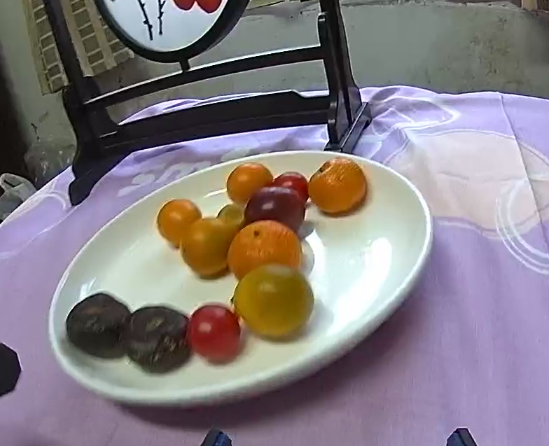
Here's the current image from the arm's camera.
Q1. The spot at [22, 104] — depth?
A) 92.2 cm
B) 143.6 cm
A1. B

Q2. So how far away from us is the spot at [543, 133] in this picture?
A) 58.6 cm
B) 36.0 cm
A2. B

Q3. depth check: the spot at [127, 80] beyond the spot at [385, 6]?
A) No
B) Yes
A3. B

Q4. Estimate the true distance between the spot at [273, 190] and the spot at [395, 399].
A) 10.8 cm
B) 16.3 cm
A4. B

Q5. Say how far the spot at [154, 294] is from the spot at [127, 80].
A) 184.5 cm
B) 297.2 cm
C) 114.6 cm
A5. C

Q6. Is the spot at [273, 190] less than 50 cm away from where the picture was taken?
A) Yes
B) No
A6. A

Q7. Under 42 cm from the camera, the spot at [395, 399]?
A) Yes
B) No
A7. A

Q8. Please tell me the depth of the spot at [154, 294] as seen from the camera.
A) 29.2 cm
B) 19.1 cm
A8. A

